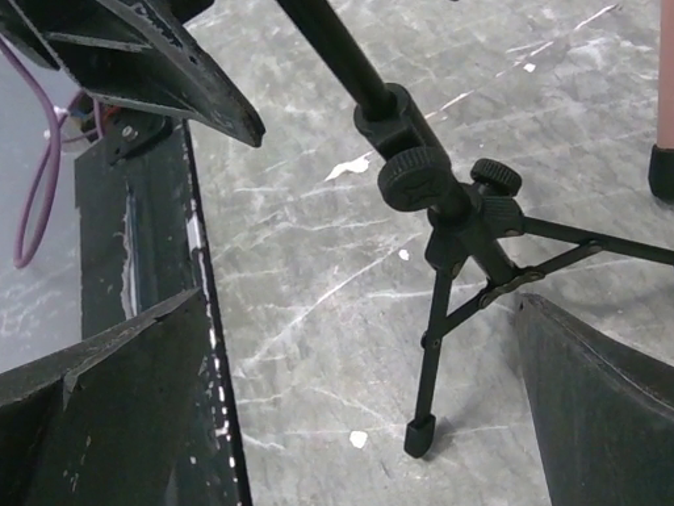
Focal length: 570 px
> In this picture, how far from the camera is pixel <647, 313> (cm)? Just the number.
25.7
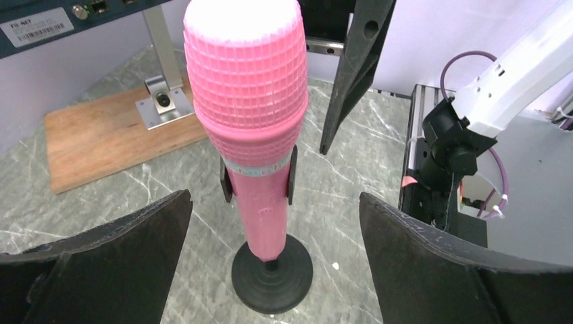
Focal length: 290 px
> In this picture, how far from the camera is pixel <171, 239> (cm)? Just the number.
12.5
